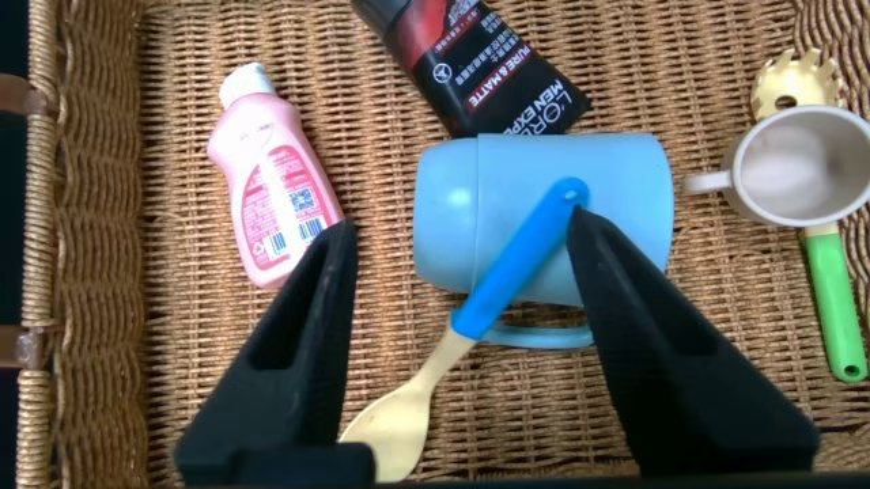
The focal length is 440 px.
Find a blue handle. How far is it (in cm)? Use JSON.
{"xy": [538, 237], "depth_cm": 16.4}
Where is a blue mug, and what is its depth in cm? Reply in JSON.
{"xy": [487, 175], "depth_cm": 17.3}
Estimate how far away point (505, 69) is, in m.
0.226
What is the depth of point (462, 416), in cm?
23.0
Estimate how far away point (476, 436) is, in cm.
22.9
